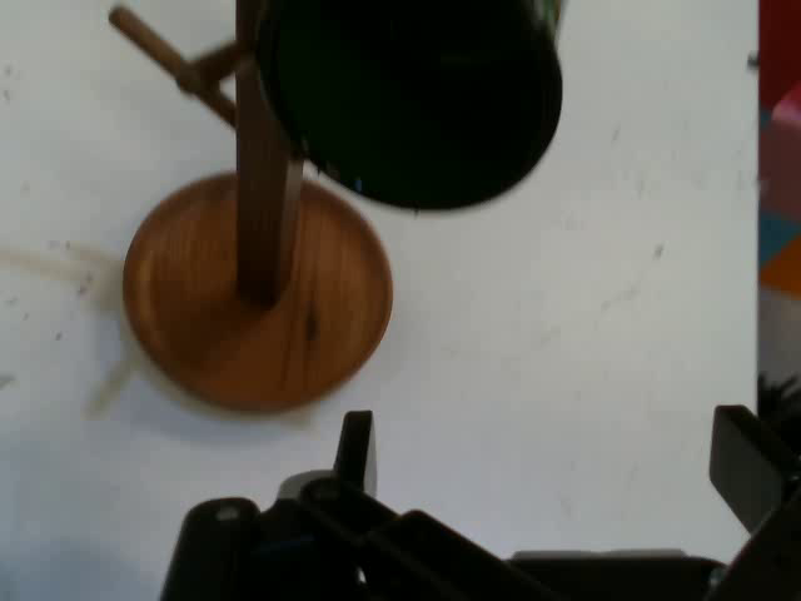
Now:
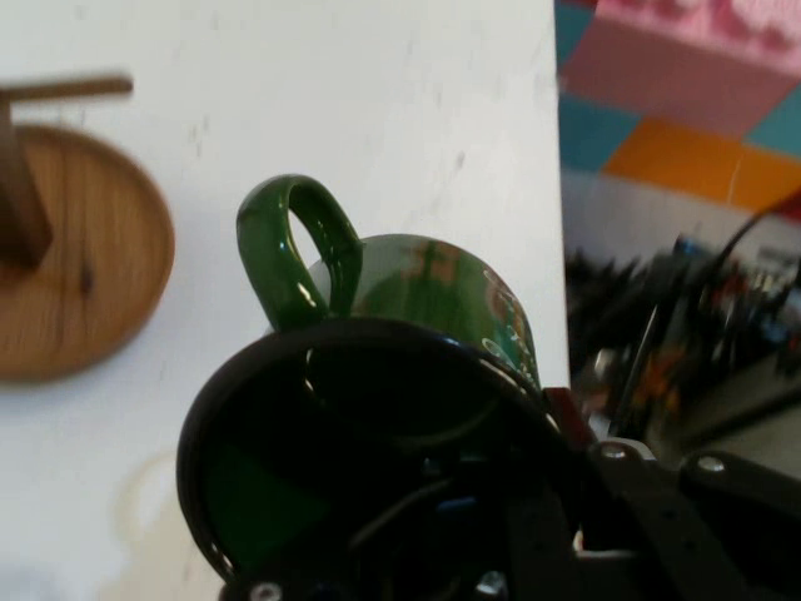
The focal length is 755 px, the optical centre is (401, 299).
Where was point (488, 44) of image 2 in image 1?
[691, 144]
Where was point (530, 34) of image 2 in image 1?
[733, 139]
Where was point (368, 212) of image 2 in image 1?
[565, 293]
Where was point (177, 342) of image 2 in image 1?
[381, 393]
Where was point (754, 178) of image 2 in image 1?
out of view
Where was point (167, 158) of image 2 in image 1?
[385, 222]
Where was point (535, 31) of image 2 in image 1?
[738, 137]
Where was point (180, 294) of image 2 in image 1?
[388, 349]
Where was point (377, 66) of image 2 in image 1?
[582, 156]
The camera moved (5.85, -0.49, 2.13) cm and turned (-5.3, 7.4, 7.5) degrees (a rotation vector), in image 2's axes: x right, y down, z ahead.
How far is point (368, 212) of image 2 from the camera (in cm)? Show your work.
In image 1: (565, 293)
Lens distortion: small
With the camera's turn undone = (565, 293) rotated by (5.3, -7.4, -7.5) degrees = (459, 209)
Shift in x = 459 − 368 = 91 px
Pixels from centre = 459 − 401 = 58 px
Depth = (focal length × move right − pixels from centre × move ahead) ÷ shift = (755 × 5.85 − 58 × 2.13) ÷ 91 = (4416.75 − 123.54) ÷ 91 = 4293.21 ÷ 91 = 47.2 cm
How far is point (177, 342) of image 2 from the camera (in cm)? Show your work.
In image 1: (381, 393)
Lens distortion: small
With the camera's turn undone = (381, 393) rotated by (5.3, -7.4, -7.5) degrees = (291, 332)
Shift in x = 291 − 177 = 114 px
Pixels from centre = 291 − 401 = -110 px
Depth = (focal length × move right − pixels from centre × move ahead) ÷ shift = (755 × 5.85 − (-110) × 2.13) ÷ 114 = (4416.75 − (-234.3)) ÷ 114 = 4651.05 ÷ 114 = 40.8 cm
